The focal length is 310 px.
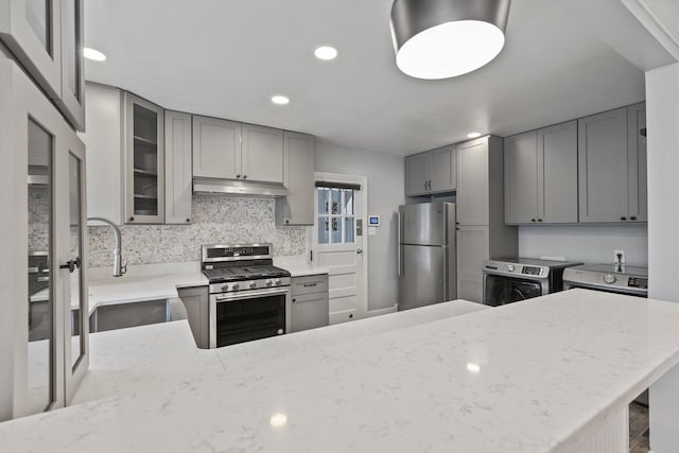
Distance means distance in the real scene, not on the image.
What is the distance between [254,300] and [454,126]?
8.34ft

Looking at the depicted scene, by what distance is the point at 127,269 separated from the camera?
2740mm

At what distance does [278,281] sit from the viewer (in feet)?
9.52

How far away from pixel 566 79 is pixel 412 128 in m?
1.36

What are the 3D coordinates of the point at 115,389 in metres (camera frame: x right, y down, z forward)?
(-0.53, 0.38, 0.74)

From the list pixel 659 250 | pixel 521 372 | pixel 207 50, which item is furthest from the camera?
pixel 207 50

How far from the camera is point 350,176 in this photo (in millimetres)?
4012

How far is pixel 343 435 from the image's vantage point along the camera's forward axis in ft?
1.19

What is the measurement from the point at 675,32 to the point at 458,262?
2.60 m

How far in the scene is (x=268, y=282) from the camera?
112 inches

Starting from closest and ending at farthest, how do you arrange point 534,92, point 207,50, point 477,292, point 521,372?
1. point 521,372
2. point 207,50
3. point 534,92
4. point 477,292

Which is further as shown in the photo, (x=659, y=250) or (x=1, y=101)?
(x=659, y=250)

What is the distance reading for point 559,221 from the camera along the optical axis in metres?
3.01

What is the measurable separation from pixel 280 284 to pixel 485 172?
2.44 m

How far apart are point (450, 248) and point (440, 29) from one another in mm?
2950

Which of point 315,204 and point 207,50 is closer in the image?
point 207,50

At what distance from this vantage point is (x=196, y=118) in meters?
2.83

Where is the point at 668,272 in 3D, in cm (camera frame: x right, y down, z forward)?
(155, 21, 147)

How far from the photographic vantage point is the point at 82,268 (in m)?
0.74

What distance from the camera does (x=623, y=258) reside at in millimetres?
2867

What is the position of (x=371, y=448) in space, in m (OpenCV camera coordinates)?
(0.04, 0.24, 0.34)

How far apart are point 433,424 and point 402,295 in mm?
3930
